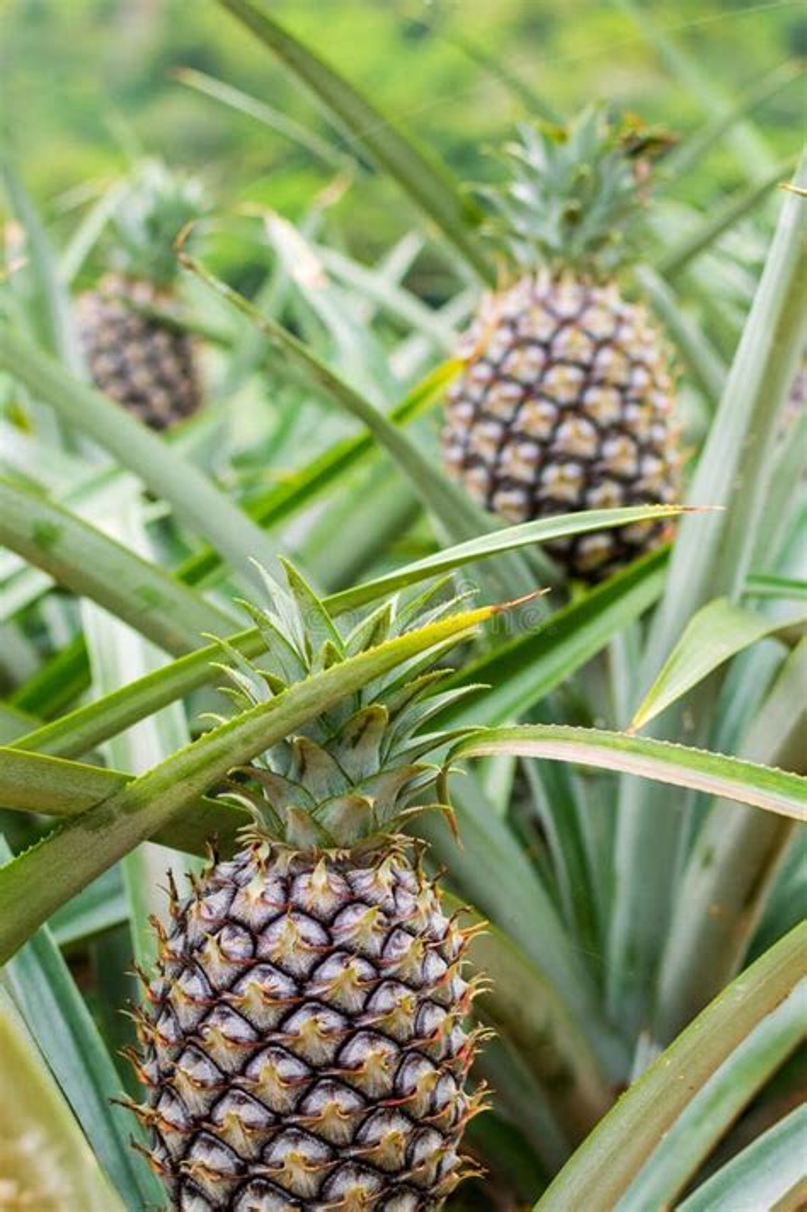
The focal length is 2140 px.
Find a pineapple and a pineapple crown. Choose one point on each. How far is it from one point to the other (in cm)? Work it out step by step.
Pineapple: pixel (569, 351), depth ≈ 112.5 cm
Pineapple crown: pixel (346, 737), depth ≈ 76.1 cm
Gap in the image plane ≈ 21.1 cm
Depth gap = 112.5 − 76.1 = 36.4 cm
Straight-line distance = √(gap in the image plane² + depth gap²) = √(21.1² + 36.4²) = 42.1 cm
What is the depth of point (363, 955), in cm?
75.0
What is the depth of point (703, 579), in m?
0.948
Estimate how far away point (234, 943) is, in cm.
75.1
